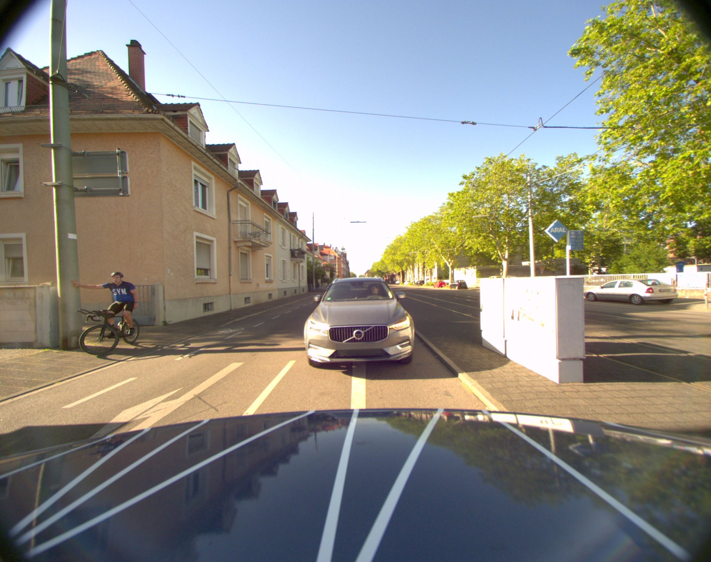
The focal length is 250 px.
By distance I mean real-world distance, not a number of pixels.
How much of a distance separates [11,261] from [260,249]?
1003cm

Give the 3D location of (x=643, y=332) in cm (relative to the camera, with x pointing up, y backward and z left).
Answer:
(-129, -661, -760)

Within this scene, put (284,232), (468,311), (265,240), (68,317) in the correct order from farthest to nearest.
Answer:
(284,232) → (265,240) → (468,311) → (68,317)

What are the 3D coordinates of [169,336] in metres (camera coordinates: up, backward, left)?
(-1.73, -8.18, 6.14)

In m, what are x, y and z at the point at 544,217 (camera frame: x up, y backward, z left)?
(6.64, -25.18, -18.88)

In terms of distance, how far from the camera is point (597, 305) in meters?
14.4

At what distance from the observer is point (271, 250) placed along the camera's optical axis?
20.8 m

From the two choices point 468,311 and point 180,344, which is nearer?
point 180,344

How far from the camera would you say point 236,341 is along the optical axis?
7617mm

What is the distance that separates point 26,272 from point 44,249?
111cm

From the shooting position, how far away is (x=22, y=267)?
9228 mm

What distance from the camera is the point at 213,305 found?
12.3 meters

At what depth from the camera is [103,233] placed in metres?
9.22

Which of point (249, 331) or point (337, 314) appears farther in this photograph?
point (249, 331)

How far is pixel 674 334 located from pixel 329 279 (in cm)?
5555

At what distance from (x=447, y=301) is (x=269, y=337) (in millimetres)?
12616

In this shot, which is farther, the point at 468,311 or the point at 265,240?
the point at 265,240

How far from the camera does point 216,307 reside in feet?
41.1

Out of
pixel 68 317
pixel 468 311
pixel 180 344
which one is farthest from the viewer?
pixel 468 311

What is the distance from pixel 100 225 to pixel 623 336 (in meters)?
16.7

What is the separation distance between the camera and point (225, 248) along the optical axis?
44.8 feet

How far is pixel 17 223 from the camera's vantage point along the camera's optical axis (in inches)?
363

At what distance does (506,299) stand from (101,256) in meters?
13.1
